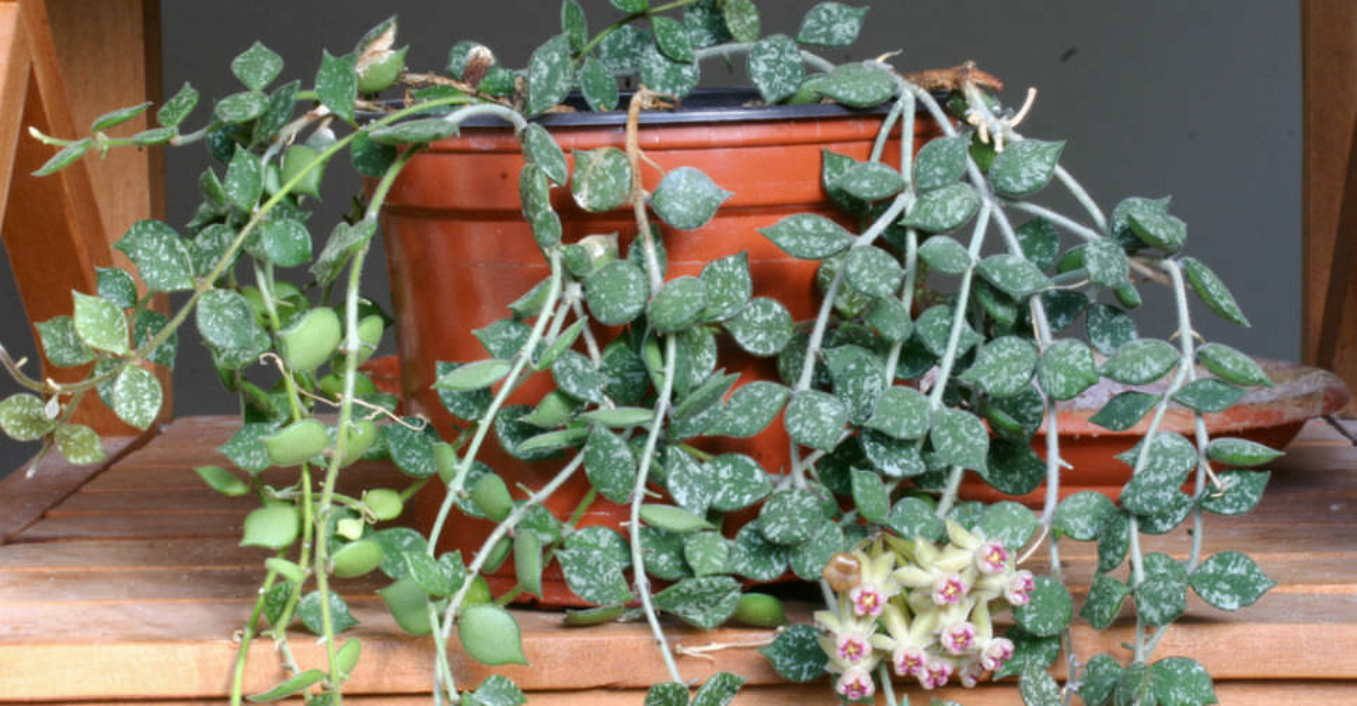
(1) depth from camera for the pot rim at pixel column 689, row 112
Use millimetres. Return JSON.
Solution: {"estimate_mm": 499}
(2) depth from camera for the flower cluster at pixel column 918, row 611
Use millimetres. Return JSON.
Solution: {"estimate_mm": 466}
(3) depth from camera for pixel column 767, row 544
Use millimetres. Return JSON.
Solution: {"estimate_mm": 500}
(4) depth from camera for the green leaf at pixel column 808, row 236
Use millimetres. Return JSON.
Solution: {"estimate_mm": 490}
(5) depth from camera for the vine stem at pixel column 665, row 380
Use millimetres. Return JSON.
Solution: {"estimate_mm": 479}
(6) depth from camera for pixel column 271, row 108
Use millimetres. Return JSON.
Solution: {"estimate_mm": 498}
